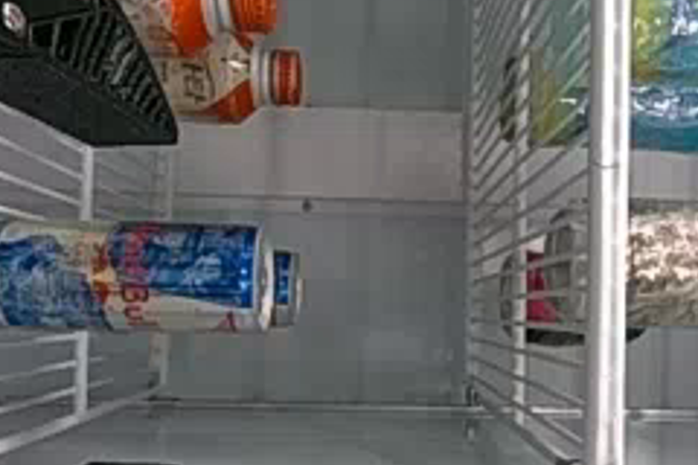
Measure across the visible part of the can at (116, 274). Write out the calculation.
Real span ~ 4.9 cm
Opposite edges: (116, 225), (116, 329)
Span in pixels = 329 - 225 = 104 px
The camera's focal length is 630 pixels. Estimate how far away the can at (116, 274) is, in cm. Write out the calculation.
Distance from the camera = focal length * real span / span in pixels = 630 * 4.9 / 104 = 29.7 cm
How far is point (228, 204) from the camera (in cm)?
57.5
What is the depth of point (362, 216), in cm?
58.0
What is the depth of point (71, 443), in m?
0.38
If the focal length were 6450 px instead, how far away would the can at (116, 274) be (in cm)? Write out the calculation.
Distance from the camera = focal length * real span / span in pixels = 6450 * 4.9 / 104 = 303.9 cm
